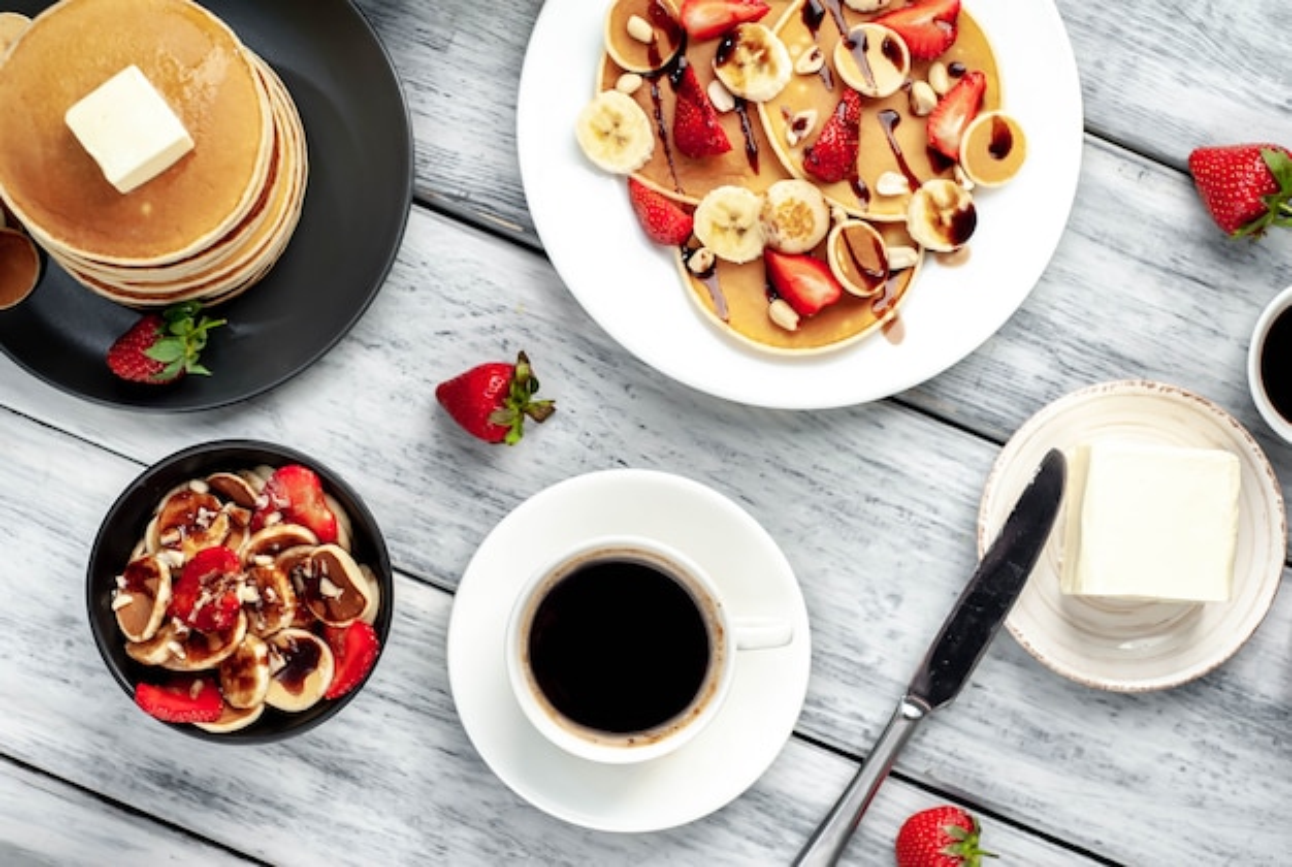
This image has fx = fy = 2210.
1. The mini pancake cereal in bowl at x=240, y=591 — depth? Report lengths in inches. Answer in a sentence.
From where the picture was taken, the mini pancake cereal in bowl at x=240, y=591 is about 35.3 in away.
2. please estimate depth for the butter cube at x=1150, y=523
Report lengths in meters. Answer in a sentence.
From the lens, the butter cube at x=1150, y=523 is about 0.932 m away.
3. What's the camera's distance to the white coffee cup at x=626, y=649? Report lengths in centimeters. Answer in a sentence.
From where the picture was taken, the white coffee cup at x=626, y=649 is about 90.8 cm away.
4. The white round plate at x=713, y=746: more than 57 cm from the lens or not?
yes
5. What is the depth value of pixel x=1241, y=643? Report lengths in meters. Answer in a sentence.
Relative to the camera, pixel x=1241, y=643 sits at a depth of 0.945 m.
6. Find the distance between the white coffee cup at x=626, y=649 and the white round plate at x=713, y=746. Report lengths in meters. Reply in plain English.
Straight-line distance, the white coffee cup at x=626, y=649 to the white round plate at x=713, y=746: 0.059 m.
